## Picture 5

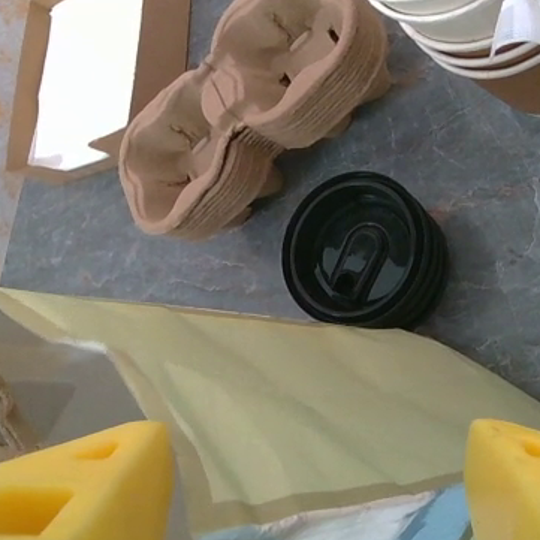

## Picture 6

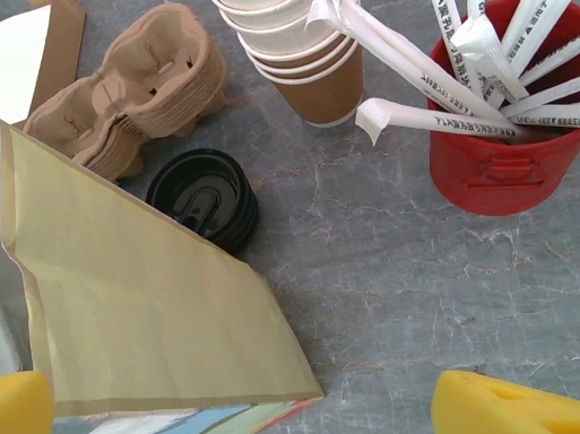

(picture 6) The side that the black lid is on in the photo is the left.
